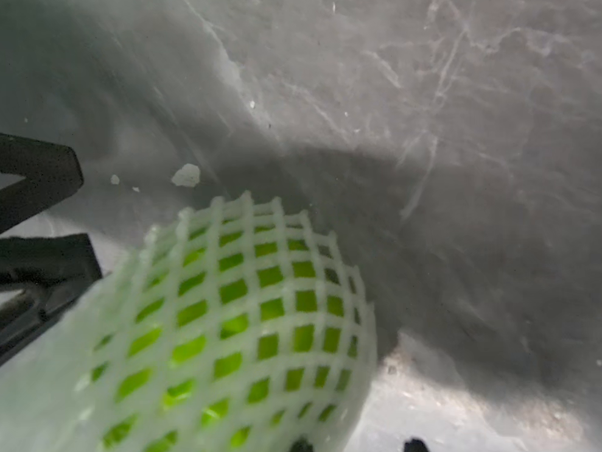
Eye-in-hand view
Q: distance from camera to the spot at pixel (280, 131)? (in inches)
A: 5.8 inches.
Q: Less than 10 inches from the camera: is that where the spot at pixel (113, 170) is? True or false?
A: True.
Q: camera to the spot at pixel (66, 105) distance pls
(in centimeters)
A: 18.6 centimeters.
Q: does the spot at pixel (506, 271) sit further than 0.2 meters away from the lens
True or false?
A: False.
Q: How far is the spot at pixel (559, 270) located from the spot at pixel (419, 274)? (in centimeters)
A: 4.1 centimeters.
